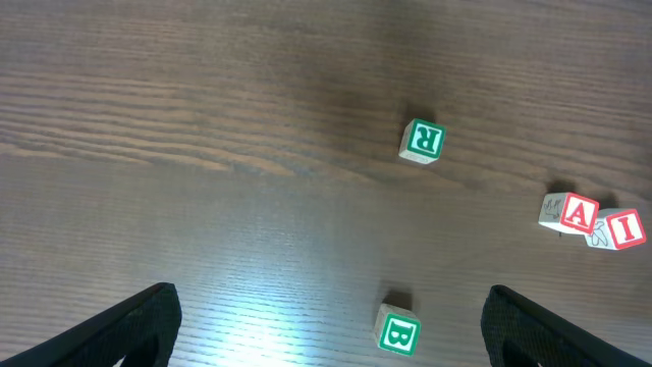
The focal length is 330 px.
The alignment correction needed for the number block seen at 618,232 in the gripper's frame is 252 millimeters right and 91 millimeters down.
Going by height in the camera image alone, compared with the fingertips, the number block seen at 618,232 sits higher.
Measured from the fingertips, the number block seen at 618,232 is 315 millimeters away.
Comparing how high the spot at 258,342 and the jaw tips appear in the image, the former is lower.
